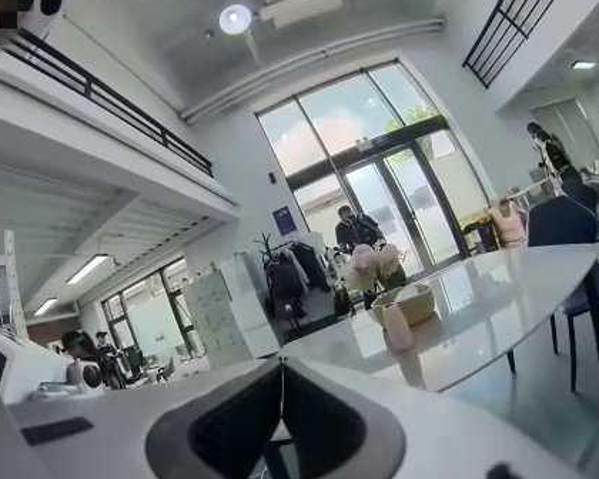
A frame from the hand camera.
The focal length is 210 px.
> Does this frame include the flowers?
Yes.
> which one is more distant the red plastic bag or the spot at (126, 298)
Red plastic bag not found.
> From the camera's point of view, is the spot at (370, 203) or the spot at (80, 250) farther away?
The spot at (370, 203).
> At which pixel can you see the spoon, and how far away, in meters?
Not found.
